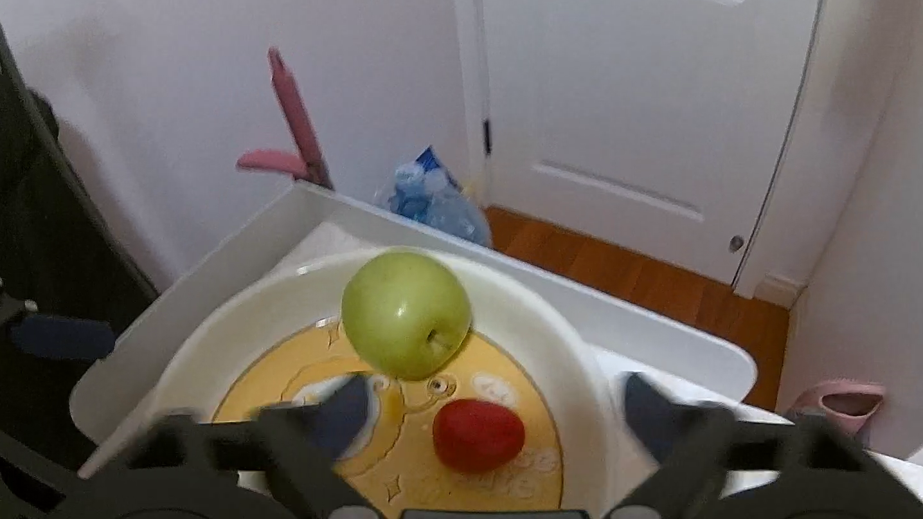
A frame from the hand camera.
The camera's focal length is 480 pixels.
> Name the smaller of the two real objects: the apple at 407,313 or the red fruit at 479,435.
red fruit
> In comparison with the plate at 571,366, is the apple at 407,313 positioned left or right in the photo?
left
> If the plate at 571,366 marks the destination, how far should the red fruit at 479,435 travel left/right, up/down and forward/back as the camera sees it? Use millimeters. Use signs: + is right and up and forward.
(+37, +23, +18)
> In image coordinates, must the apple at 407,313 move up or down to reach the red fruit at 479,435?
down
